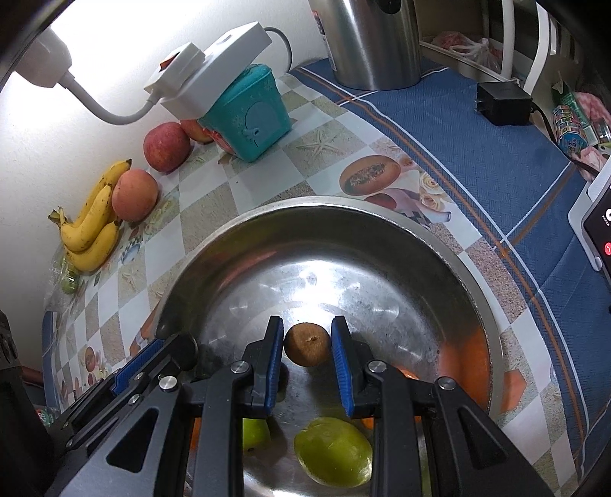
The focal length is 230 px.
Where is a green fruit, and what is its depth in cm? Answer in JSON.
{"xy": [333, 451], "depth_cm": 8.9}
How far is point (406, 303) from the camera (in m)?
0.133
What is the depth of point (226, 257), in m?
0.165
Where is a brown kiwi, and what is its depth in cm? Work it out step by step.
Position in the image: (307, 344)
Edges: (305, 322), (309, 367)
Span in pixels = sqrt((309 - 305)**2 + (367 - 322)**2) = 45 px
True span ~ 2.5 cm
Depth = focal length * true span / span in pixels = 230 * 2.5 / 45 = 12.8 cm
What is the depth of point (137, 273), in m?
0.227
